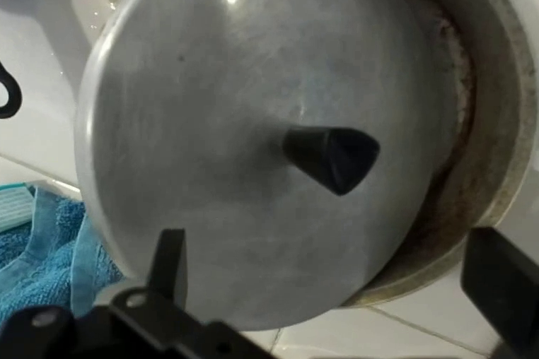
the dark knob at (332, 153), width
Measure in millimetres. 21 millimetres
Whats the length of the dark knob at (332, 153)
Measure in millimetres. 30 millimetres
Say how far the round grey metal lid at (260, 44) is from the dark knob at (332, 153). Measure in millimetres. 48 millimetres
